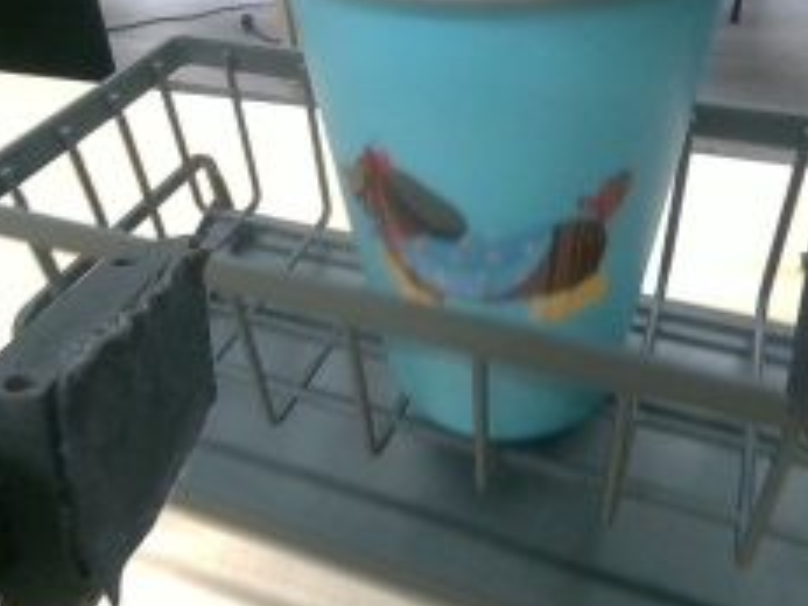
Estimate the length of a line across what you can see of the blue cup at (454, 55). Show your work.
True span ~ 7.0 cm
Endpoints: (294, 17), (688, 112)
Apparent span = sqrt((688 - 294)**2 + (112 - 17)**2) = 405 px
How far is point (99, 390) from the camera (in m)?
0.063
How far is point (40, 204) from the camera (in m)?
0.352
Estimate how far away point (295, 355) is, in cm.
22.9
